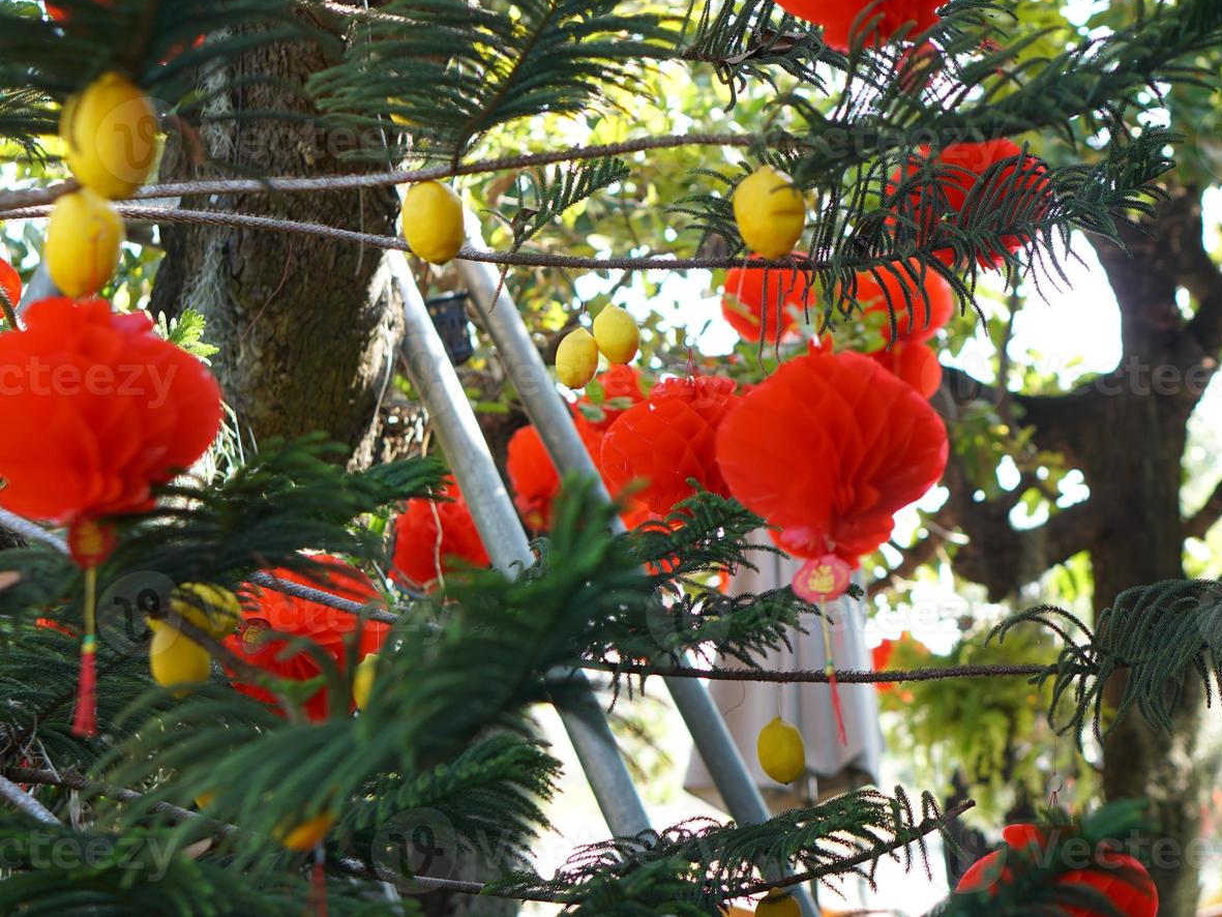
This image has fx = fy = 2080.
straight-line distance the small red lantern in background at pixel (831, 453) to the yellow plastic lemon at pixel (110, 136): 0.81 metres.
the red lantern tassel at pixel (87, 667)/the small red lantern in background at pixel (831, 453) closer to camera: The red lantern tassel.
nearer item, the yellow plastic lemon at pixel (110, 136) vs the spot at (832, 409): The yellow plastic lemon at pixel (110, 136).
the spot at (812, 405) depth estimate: 2.13 metres.
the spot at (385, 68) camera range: 1.82 metres.
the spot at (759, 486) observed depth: 2.16 metres.
